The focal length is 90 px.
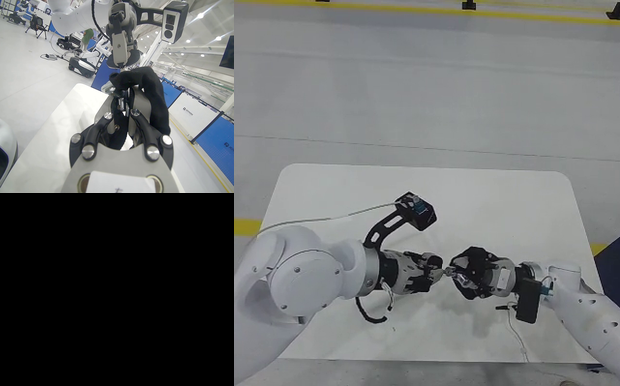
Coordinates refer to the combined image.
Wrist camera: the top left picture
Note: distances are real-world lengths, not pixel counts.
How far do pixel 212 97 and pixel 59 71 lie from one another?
21.262ft

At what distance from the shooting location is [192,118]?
2.732 metres

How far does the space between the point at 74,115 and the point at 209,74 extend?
6737mm

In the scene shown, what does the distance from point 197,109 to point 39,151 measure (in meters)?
3.774

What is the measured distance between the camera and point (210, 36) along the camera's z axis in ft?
11.629

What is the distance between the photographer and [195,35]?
413.5cm

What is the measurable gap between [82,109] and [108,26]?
1.306 ft

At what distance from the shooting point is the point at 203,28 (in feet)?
11.639

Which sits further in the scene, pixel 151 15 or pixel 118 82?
pixel 151 15

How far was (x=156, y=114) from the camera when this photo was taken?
0.089m

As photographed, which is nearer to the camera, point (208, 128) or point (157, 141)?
point (157, 141)

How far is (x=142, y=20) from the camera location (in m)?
0.192

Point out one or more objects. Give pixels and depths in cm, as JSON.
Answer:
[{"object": "lock", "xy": [121, 103], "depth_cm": 10.9}]

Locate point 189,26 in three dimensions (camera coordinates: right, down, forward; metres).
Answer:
(3.702, -3.554, 3.949)

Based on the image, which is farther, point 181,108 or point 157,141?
point 181,108

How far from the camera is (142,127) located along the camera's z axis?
0.076 meters

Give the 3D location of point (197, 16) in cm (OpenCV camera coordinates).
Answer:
(357.1, -353.9, 332.6)

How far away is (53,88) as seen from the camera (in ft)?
5.018
